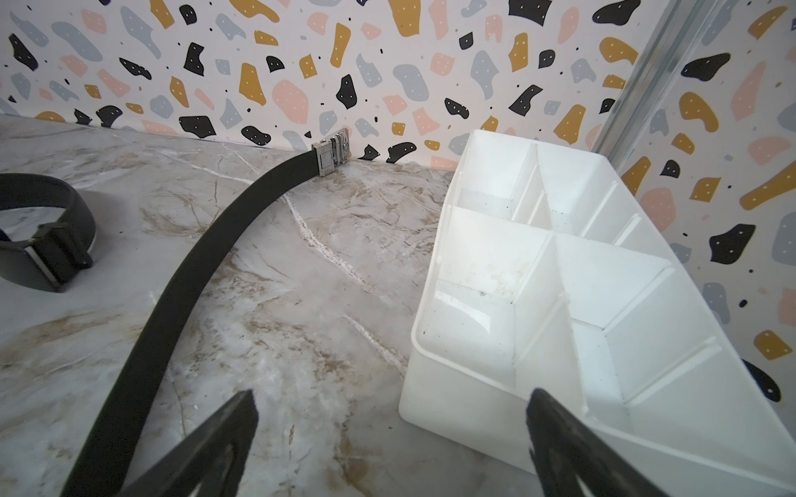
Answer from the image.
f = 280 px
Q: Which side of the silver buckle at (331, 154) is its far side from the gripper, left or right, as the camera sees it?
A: left
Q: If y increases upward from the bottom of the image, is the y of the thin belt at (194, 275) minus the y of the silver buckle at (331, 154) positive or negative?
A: negative
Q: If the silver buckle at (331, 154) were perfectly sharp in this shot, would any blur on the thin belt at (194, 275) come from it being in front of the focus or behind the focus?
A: in front of the focus
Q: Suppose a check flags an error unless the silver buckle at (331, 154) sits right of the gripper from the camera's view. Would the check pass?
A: no
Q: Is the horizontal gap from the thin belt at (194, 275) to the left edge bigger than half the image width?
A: no
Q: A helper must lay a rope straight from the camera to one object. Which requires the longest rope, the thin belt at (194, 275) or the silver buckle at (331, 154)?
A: the silver buckle
